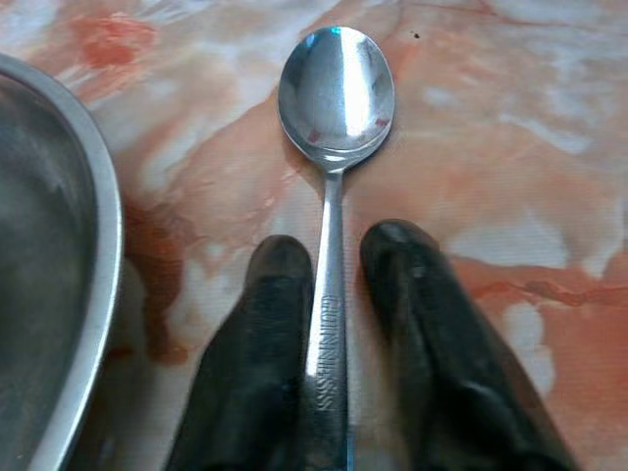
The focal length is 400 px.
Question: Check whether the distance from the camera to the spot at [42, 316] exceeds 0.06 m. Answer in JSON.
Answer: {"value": true}

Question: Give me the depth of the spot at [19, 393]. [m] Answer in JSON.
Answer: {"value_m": 0.09}

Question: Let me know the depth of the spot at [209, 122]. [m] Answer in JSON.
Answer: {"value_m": 0.14}

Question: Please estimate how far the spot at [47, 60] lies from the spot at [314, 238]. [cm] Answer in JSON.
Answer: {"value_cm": 15}

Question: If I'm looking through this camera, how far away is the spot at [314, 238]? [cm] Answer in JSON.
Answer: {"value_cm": 11}

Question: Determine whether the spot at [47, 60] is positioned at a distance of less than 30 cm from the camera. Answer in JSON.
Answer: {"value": true}

